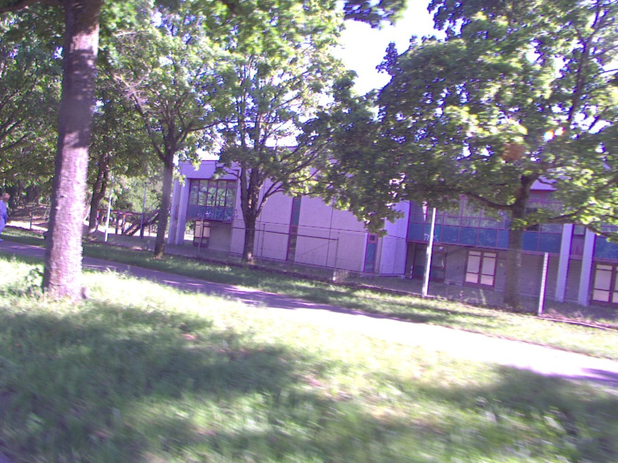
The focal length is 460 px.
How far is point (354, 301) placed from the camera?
10.7 metres

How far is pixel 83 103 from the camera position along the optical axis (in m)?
6.20

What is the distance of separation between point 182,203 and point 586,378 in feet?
132

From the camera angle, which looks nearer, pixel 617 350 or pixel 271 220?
pixel 617 350

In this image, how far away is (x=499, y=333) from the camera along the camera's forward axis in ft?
28.8

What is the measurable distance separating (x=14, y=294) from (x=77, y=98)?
283cm

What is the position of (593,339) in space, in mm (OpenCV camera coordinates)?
(5792, 2140, 9756)

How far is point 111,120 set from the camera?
20.2m

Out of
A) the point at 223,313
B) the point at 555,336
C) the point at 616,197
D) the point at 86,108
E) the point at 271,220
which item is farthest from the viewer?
the point at 271,220

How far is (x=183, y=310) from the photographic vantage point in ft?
21.9

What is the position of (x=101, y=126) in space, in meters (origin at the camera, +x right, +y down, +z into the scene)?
(-9.73, -4.76, 20.82)

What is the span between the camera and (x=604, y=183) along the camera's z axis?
42.2 feet

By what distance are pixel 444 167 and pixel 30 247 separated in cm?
1319

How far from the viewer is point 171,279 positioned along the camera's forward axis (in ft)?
36.2

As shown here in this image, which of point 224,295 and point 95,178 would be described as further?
point 95,178

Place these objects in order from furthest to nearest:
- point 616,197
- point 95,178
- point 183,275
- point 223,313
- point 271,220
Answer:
point 271,220, point 95,178, point 616,197, point 183,275, point 223,313

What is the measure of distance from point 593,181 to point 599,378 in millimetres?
8225

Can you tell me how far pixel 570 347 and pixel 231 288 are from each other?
6853 mm

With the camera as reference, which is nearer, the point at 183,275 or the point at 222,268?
the point at 183,275

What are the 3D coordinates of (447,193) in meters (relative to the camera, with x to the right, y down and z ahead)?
(4.70, -1.22, 16.01)

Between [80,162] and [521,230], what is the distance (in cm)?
1290

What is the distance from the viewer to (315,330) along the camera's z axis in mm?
6858

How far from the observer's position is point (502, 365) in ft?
20.1
